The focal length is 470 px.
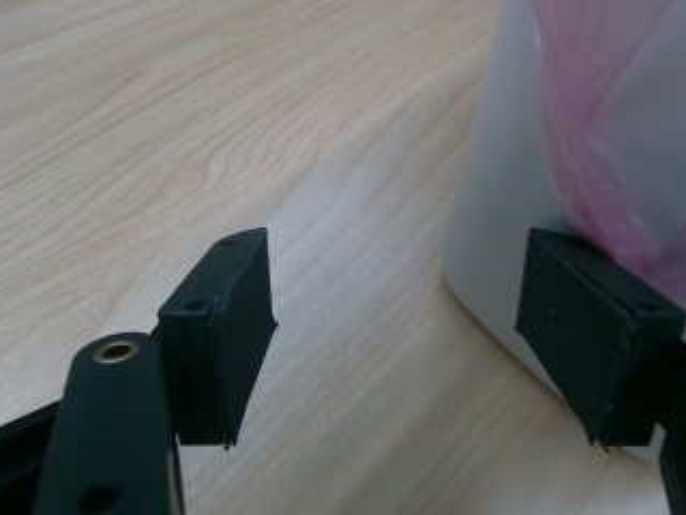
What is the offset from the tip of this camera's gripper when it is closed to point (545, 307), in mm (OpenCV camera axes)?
(26, 2, -22)

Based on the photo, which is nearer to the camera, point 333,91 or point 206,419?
point 206,419

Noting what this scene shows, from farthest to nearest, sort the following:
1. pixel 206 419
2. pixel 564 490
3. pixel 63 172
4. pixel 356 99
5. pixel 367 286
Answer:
pixel 356 99, pixel 63 172, pixel 367 286, pixel 564 490, pixel 206 419

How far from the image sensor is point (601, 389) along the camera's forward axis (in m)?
0.073

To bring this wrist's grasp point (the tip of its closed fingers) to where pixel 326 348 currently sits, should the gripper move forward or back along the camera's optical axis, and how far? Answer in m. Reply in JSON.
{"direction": "forward", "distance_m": 0.034}

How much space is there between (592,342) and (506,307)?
4.8 cm

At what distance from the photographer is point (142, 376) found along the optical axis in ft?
0.218

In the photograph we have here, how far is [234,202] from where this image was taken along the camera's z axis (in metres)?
0.180

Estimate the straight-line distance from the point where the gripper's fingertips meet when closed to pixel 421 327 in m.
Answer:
0.043

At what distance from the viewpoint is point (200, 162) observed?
19.1cm

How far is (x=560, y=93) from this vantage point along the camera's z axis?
0.259 ft

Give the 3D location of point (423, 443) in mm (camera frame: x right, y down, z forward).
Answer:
(23, 53, 131)

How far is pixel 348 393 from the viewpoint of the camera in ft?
0.457

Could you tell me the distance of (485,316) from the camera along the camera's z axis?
0.144 m

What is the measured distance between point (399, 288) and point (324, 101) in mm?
102

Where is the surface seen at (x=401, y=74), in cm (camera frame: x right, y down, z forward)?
(2.9, -9.0, 22.7)

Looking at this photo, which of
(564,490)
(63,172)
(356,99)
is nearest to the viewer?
(564,490)

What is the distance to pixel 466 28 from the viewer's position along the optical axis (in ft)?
0.824

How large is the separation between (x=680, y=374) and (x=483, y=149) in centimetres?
5.7

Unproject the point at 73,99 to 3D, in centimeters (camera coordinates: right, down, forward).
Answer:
(-12.0, -7.1, 21.2)

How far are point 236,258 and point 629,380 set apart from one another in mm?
72

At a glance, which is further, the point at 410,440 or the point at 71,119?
the point at 71,119

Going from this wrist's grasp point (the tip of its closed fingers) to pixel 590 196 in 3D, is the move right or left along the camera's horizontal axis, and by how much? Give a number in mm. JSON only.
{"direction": "right", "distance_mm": 32}

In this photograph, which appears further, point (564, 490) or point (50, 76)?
point (50, 76)

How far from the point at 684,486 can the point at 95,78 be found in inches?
10.03

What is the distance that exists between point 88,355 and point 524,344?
112mm

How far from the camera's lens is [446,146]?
0.654ft
